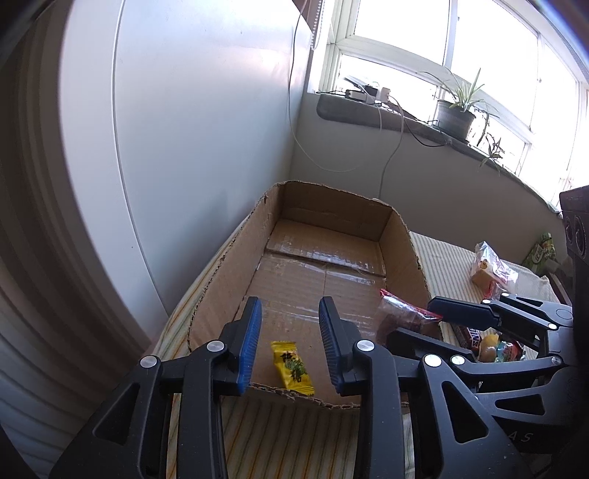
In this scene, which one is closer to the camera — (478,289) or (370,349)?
(370,349)

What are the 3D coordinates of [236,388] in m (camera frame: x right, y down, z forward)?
(-0.019, 0.050, 0.066)

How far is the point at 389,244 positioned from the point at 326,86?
1.225 metres

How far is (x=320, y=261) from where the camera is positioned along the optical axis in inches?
10.65

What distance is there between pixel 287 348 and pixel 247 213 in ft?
0.966

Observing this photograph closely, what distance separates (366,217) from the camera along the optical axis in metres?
0.311

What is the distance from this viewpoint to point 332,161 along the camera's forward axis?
2.182 feet

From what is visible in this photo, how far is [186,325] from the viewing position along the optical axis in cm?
17.5

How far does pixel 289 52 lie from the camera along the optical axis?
1.110 feet

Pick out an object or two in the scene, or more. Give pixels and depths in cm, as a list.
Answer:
- open cardboard box [401, 236]: 25.4 cm
- yellow candy [293, 367]: 15.3 cm
- potted plant [454, 118]: 50.1 cm
- dark cake [399, 313]: 14.3 cm

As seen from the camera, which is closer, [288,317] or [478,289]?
[288,317]

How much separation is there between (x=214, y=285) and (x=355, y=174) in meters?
0.630

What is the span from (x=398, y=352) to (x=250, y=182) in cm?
34.8

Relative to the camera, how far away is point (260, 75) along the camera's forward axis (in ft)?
0.866

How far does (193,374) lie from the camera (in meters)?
0.062

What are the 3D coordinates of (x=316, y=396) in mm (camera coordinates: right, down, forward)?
(20, 116, 145)

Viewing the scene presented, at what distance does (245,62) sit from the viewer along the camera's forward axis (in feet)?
0.689

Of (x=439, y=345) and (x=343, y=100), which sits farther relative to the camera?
(x=343, y=100)
